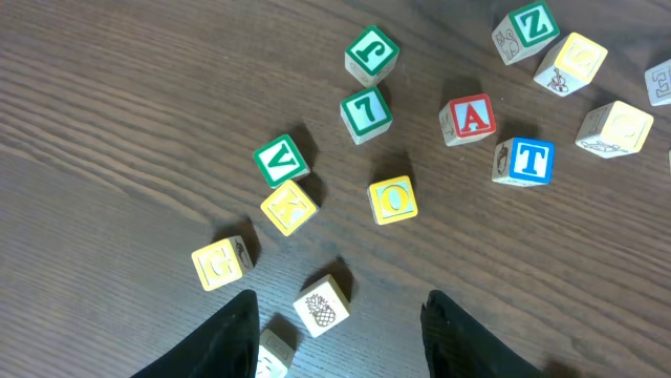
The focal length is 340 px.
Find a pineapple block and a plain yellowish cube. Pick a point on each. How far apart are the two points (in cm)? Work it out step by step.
Pineapple block: at (320, 305), depth ≈ 24.0 cm
Plain yellowish cube: at (222, 261), depth ≈ 24.3 cm
Difference in the image plane ≈ 7.6 cm
Depth difference = 24.3 - 24.0 = 0.3 cm
Straight-line distance = √(difference in the image plane² + depth difference²) = √(7.6² + 0.3²) = 7.6 cm
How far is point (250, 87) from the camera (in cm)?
28.3
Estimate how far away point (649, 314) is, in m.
0.263
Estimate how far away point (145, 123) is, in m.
0.283
